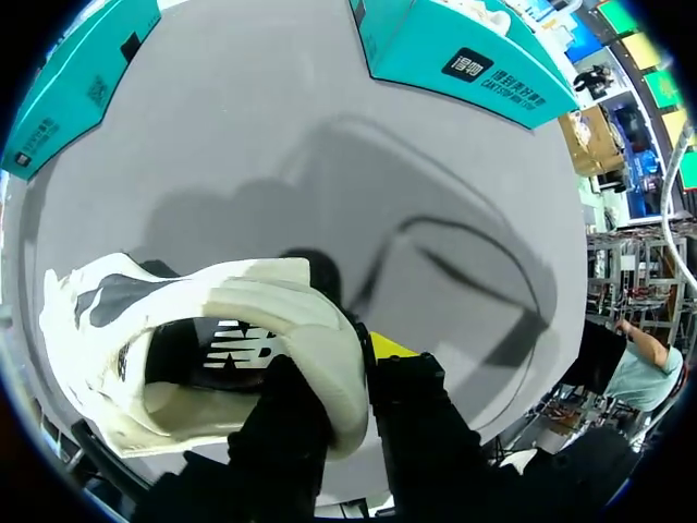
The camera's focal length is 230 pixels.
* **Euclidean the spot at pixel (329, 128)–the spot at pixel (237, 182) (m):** 0.11
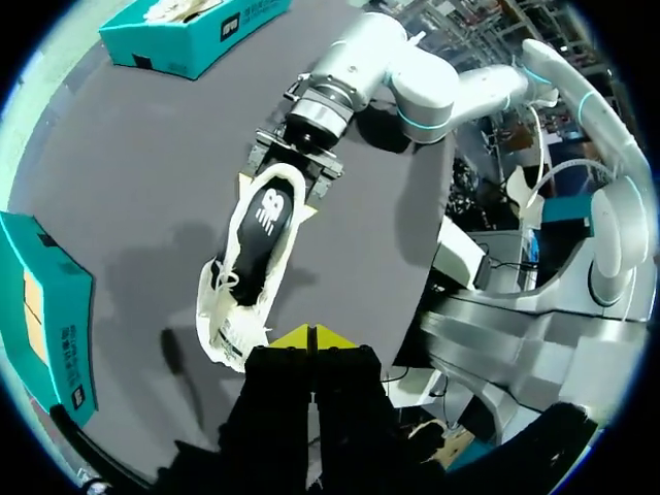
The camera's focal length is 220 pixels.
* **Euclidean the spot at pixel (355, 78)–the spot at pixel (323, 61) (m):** 0.06
